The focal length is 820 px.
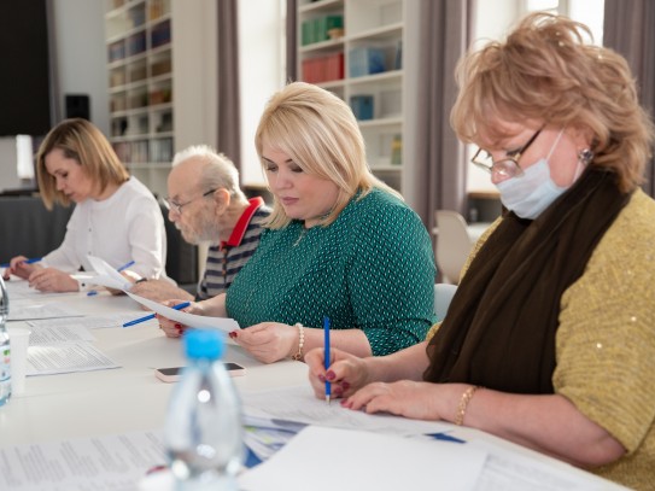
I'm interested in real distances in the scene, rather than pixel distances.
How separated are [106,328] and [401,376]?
92 cm

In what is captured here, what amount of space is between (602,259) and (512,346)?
20 cm

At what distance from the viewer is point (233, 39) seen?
7609mm

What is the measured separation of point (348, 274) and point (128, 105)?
7911 mm

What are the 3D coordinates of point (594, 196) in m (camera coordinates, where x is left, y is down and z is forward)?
(-0.40, -0.07, 1.24)

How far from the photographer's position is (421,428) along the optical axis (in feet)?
3.96

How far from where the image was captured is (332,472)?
1013mm

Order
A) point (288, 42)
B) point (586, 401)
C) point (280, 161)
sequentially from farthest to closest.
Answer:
point (288, 42) > point (280, 161) > point (586, 401)

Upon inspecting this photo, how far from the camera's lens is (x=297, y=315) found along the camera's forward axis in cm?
196

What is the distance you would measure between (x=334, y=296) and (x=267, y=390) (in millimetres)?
518

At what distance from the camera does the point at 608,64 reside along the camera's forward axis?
1260 millimetres

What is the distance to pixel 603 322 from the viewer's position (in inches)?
44.2

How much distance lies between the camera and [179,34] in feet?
26.7

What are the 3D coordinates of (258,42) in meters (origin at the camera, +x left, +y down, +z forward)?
(0.64, -1.90, 7.71)

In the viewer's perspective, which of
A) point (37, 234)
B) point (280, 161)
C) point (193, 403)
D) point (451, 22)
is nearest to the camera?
point (193, 403)

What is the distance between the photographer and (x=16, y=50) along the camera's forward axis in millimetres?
7590

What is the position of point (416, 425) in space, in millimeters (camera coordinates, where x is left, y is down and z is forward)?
(-133, 268, 1226)

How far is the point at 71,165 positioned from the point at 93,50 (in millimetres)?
6319

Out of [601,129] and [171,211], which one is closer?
[601,129]

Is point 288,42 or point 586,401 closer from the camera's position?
point 586,401

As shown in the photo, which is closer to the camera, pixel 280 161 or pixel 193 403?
pixel 193 403

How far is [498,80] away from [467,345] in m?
0.42

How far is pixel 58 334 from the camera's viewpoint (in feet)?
6.74
